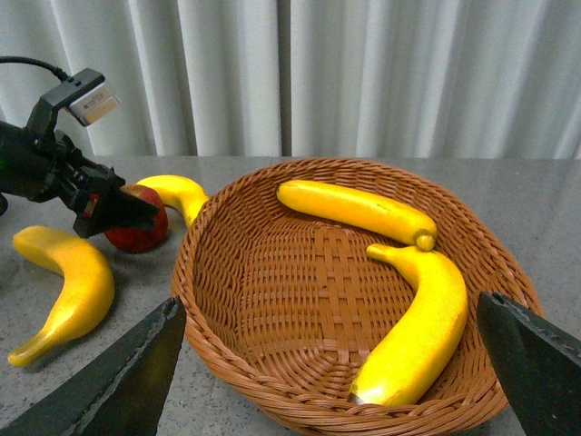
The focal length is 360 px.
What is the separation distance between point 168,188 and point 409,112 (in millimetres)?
431

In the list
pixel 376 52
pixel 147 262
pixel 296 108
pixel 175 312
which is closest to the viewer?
pixel 175 312

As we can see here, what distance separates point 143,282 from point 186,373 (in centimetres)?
12.2

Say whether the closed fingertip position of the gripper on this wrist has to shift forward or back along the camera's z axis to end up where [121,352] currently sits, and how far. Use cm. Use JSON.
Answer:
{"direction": "back", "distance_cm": 2.6}

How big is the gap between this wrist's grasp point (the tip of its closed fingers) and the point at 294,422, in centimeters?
10.1

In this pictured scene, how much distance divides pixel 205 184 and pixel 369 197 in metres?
0.27

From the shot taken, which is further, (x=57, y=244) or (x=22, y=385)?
(x=57, y=244)

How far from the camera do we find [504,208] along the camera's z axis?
48.3cm

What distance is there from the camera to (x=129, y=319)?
308mm

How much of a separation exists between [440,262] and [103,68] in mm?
593

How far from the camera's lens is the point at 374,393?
19.8cm

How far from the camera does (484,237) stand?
30.0 centimetres

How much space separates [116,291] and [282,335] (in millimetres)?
171

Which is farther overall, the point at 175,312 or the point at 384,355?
the point at 384,355

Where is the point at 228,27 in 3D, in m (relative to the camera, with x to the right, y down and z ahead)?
(-0.099, -0.307, 0.566)

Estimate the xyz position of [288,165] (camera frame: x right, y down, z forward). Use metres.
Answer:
(-0.003, -0.067, 0.429)

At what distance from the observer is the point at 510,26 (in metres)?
0.55

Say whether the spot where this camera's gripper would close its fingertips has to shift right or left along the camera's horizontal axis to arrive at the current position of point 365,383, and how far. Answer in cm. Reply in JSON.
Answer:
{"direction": "right", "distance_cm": 3.5}

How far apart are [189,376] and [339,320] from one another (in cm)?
12.1

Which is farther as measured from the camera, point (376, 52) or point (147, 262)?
point (376, 52)

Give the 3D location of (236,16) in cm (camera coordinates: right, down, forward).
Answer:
(-8.4, -31.7, 55.4)

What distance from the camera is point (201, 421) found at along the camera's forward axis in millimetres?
230

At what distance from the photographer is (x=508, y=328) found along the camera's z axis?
0.09 metres

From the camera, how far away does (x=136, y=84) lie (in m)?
0.62

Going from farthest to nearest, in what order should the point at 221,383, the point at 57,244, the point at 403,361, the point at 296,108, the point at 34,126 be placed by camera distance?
the point at 296,108, the point at 57,244, the point at 34,126, the point at 221,383, the point at 403,361

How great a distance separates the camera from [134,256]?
0.39 metres

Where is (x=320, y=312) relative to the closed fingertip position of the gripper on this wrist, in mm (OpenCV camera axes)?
(17, 52, 199)
